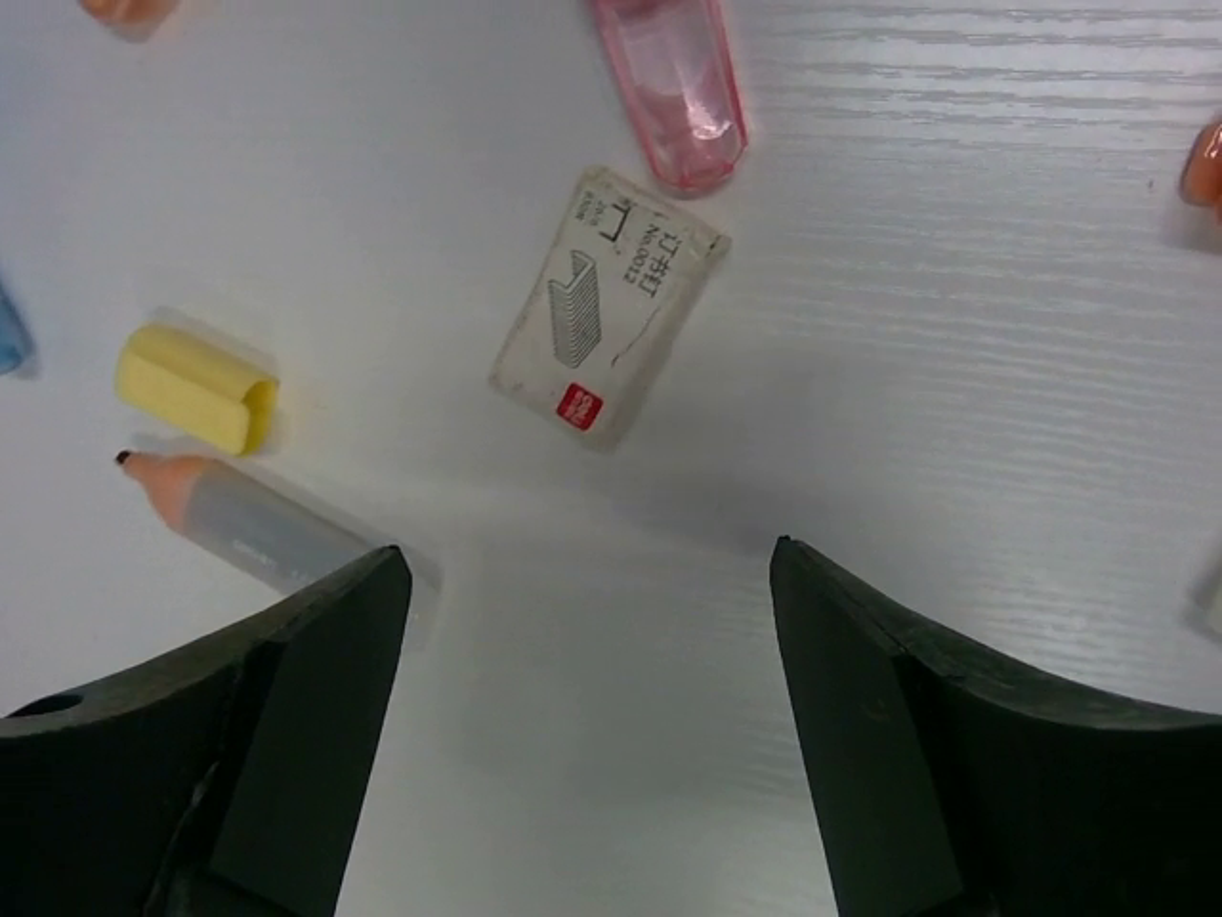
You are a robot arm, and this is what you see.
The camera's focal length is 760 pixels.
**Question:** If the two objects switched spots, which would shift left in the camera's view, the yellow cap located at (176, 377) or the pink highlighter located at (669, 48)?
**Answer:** the pink highlighter

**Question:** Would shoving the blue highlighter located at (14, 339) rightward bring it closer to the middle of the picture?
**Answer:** yes

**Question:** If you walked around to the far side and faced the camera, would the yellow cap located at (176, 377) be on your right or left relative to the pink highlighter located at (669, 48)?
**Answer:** right

